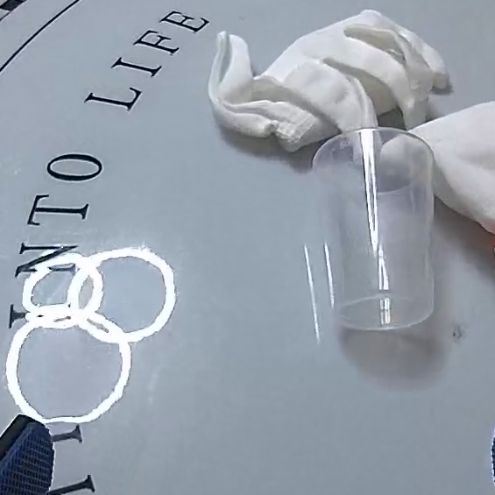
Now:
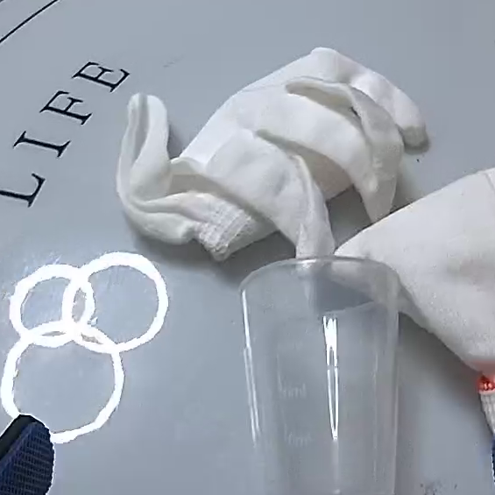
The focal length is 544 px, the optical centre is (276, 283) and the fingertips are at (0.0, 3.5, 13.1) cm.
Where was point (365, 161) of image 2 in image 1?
[406, 84]
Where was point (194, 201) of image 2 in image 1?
[273, 106]
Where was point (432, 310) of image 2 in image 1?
[457, 183]
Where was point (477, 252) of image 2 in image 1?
[490, 148]
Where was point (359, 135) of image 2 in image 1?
[401, 66]
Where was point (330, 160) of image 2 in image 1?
[380, 81]
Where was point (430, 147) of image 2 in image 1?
[452, 92]
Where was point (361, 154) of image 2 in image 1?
[402, 79]
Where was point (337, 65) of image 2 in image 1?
[381, 22]
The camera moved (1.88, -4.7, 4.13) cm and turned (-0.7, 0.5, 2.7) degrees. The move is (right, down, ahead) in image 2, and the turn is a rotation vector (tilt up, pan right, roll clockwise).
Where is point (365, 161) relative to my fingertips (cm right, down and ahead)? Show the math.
Same point in image 1: (406, 84)
Lens distortion: too large to triangulate
Depth by eye ≈ 16.2 cm
Right of the camera = (x - centre x) × depth / focal length = (365 - 276) × 16.2 / 544 = 2.7 cm
Down from the camera = (y - centre y) × depth / focal length = (161 - 283) × 16.2 / 544 = -3.6 cm
Offset = (right, down, depth) - fingertips = (2.7, -3.6, 16.2) - (0.0, 3.5, 13.1) = (2.7, -7.1, 3.1) cm
Would closing now pinch that exact spot? no
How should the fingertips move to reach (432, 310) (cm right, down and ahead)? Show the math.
Same point in image 1: (457, 183)
Lens distortion: large, but it has little effect on this depth
Corrected for the turn = (457, 183) rotated by (0.7, -0.5, -2.7) degrees = (447, 168)
Parallax in y = 168 - 310 = -142 px
Pixels from centre = 168 - 283 = -115 px
Depth = (focal length × move down - pixels from centre × move ahead) / parallax = (544 × (-4.7) - (-115) × 4.13) / (-142) = (-2556.8 - (-474.95)) / (-142) = -2081.85 / (-142) = 14.7 cm
Right of the camera = (x - centre x) × depth / focal length = (432 - 276) × 14.7 / 544 = 4.2 cm
Down from the camera = (y - centre y) × depth / focal length = (310 - 283) × 14.7 / 544 = 0.7 cm
Offset = (right, down, depth) - fingertips = (4.2, 0.7, 14.7) - (0.0, 3.5, 13.1) = (4.2, -2.8, 1.6) cm
Would closing now pinch that exact spot? no
